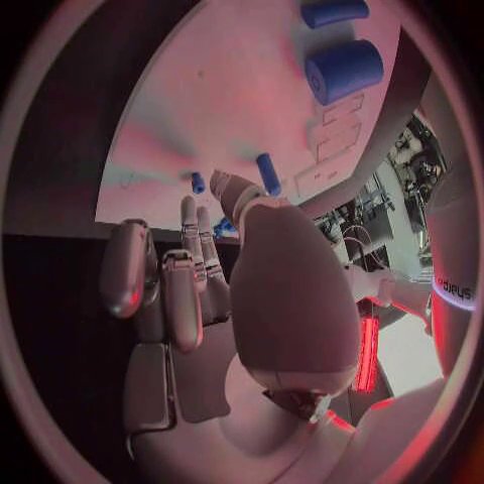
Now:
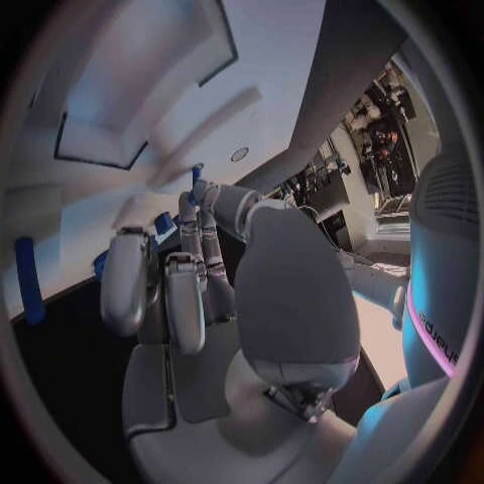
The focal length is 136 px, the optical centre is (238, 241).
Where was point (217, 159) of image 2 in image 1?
[323, 175]
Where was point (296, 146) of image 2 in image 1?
[354, 177]
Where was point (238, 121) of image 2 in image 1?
[338, 159]
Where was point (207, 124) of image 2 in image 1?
[330, 158]
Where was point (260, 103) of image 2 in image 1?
[347, 152]
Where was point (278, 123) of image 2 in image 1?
[350, 162]
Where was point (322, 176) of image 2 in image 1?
[368, 210]
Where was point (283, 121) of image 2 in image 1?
[352, 161]
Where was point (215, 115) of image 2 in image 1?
[334, 155]
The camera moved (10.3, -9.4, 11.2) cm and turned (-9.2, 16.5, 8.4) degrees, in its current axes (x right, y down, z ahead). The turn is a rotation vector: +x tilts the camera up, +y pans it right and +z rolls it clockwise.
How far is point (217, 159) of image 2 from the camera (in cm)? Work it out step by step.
In image 1: (323, 175)
Lens distortion: too large to triangulate
Estimated depth ≈ 12.9 cm
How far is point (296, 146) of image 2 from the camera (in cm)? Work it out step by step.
In image 1: (354, 177)
Lens distortion: too large to triangulate
Estimated depth ≈ 24.4 cm
